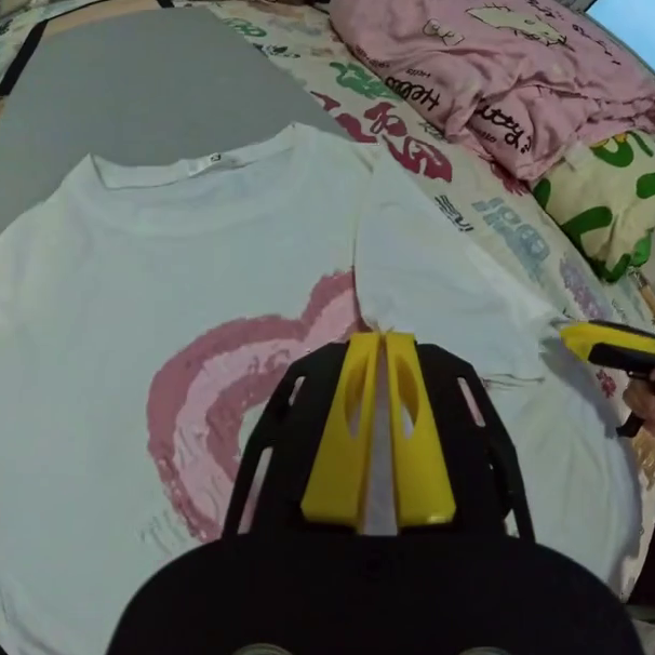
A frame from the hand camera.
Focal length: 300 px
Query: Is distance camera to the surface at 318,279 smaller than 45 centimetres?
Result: yes
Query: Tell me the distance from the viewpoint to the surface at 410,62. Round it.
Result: 58 centimetres
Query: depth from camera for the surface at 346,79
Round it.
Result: 57 centimetres
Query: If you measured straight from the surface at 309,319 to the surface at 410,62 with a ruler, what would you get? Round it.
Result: 76 centimetres
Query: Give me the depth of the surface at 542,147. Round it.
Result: 55 centimetres
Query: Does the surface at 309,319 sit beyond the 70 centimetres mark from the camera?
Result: no
